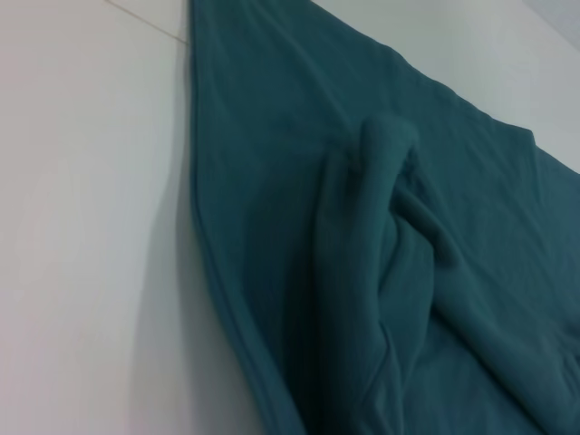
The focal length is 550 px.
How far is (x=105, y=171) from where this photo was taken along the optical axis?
8.88 inches

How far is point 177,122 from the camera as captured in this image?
10.54 inches

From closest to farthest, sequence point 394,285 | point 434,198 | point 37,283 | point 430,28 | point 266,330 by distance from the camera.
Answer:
1. point 37,283
2. point 266,330
3. point 394,285
4. point 434,198
5. point 430,28

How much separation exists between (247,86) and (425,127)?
7.11 inches

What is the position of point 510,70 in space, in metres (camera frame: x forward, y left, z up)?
(0.683, -0.277, 0.186)

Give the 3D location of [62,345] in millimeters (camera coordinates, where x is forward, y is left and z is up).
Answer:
(179, 71, -40)

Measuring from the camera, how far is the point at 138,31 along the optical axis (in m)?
0.285

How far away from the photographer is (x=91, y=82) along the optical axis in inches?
9.70

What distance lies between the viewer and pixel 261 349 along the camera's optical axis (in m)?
0.223

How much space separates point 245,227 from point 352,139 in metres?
0.131

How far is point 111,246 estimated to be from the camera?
209mm

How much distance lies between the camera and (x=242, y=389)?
212mm

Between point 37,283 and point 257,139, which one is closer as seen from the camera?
point 37,283

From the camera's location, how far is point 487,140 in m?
0.501

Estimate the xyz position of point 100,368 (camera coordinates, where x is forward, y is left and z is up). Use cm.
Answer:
(18.3, 6.0, -4.8)

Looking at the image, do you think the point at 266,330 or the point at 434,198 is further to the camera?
the point at 434,198

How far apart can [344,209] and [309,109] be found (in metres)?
0.089

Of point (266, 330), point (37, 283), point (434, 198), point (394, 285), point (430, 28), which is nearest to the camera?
point (37, 283)

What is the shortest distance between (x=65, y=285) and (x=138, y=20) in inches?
6.38

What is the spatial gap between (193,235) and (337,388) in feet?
0.294

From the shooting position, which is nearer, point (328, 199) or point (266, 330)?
point (266, 330)

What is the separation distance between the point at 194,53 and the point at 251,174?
80mm

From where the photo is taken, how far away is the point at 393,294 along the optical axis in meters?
0.284
